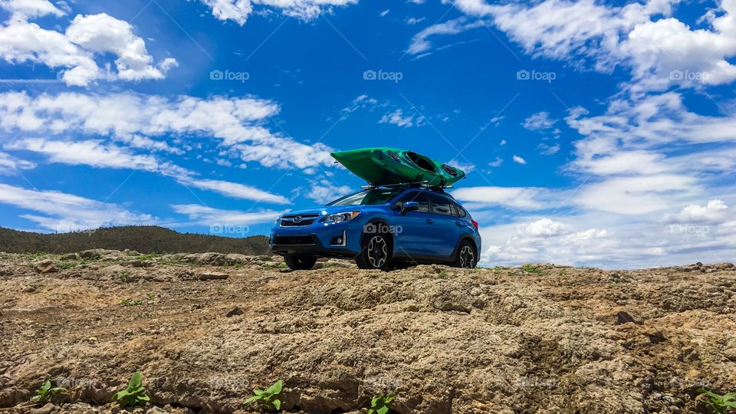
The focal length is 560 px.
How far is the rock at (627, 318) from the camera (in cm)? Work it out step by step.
Endpoints: (616, 322), (638, 320)
Actual span ≈ 20.3 cm
Span in pixels = √((638 - 616)² + (322 - 320)²) = 22 px
Depth = focal length × actual span / span in pixels = 560 × 20.3 / 22 = 516.7 cm
